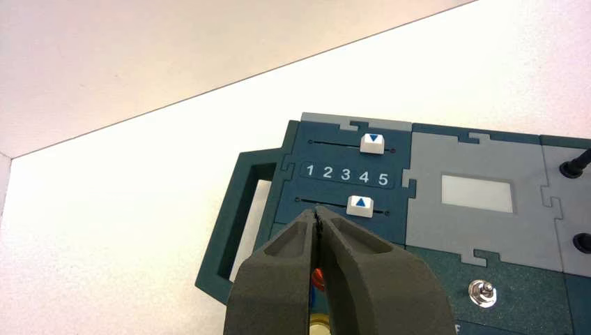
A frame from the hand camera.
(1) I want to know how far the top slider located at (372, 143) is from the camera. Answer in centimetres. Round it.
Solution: 24 centimetres
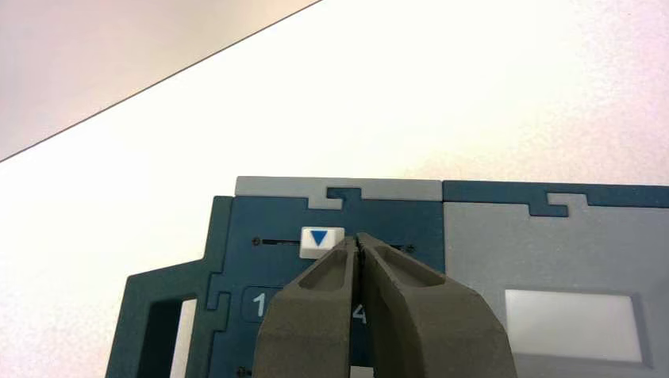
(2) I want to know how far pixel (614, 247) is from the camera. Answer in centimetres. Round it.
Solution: 14 centimetres
